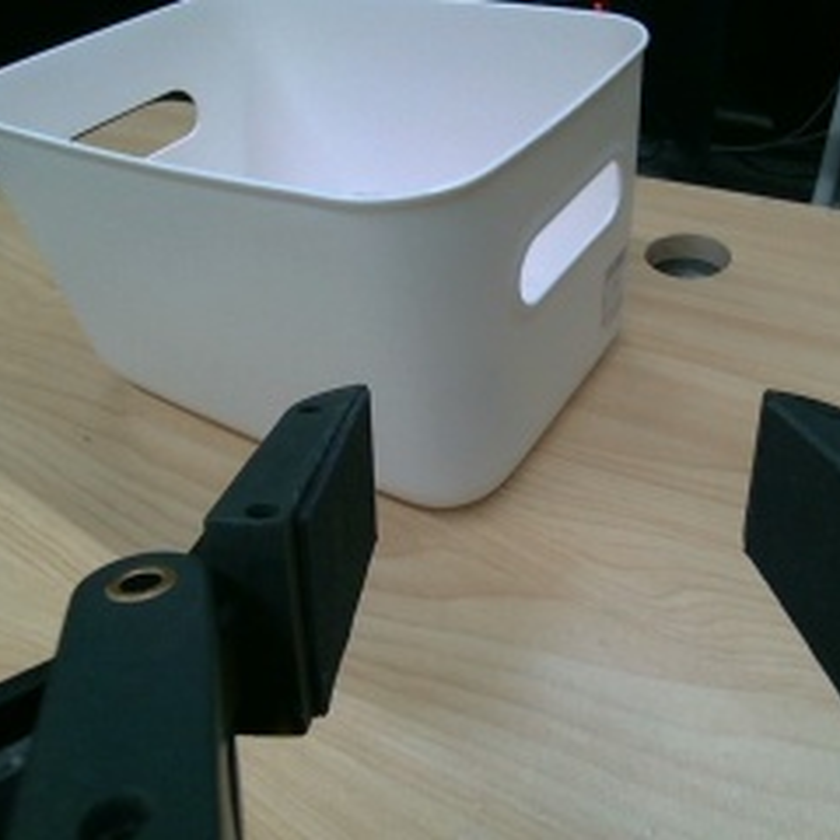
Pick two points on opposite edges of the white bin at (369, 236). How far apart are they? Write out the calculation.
Actual span ≈ 25.5 cm
Edge pixels: (24, 223), (621, 266)
Span in pixels = √((621 - 24)² + (266 - 223)²) = 599 px
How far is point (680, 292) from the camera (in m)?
0.42
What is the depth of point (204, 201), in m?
0.24
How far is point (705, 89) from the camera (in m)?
1.51
